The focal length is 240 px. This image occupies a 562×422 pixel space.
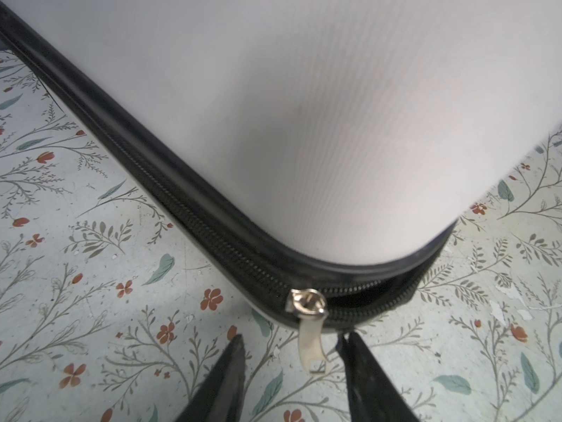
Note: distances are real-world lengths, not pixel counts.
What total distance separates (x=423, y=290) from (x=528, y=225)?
150mm

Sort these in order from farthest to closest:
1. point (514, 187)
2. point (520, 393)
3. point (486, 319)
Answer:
point (514, 187), point (486, 319), point (520, 393)

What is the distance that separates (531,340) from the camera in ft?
0.578

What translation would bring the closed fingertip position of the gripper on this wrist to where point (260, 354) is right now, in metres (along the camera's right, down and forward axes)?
(-0.019, 0.045, 0.076)

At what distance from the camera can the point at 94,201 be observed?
23.4cm

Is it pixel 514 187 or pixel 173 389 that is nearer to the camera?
pixel 173 389

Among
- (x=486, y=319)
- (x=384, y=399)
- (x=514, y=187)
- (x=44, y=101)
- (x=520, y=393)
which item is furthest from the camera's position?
(x=44, y=101)

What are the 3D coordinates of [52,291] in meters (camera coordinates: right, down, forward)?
(-0.173, 0.057, 0.191)

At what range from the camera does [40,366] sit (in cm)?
16.6

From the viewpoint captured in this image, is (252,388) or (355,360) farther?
(252,388)

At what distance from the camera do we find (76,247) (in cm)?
21.0

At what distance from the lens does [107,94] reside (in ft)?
0.336

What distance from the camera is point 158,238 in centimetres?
21.5

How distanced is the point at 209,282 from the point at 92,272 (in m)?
0.094

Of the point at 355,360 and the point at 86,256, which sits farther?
the point at 86,256

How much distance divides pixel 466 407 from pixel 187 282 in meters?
0.219

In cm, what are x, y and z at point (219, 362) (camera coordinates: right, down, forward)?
(-2.0, 4.6, 7.8)

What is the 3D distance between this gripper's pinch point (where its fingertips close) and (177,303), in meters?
0.127

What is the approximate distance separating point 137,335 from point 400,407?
0.181 m

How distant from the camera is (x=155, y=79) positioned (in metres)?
0.074

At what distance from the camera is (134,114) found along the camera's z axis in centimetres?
9.6

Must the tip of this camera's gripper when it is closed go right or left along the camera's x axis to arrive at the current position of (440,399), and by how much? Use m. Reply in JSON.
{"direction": "right", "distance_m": 0.106}

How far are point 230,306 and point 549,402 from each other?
23.9 centimetres

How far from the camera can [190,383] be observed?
16.1 centimetres

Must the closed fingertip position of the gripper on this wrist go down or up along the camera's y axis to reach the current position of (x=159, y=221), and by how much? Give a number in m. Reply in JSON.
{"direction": "up", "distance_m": 0.042}

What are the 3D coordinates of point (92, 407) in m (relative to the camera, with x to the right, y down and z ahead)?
(-0.117, 0.115, 0.155)

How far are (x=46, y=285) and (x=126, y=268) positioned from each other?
0.185 feet
